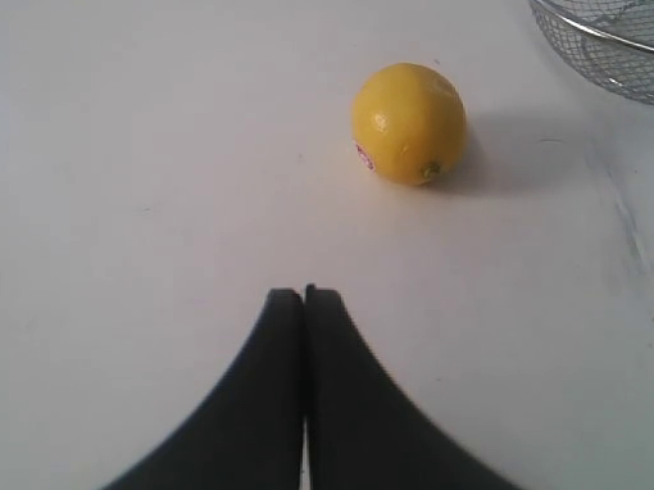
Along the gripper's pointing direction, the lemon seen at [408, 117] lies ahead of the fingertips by 17.7cm.
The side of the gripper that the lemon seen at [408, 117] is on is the right.
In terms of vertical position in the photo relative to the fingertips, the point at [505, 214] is further up.
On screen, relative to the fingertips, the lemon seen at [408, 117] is higher.
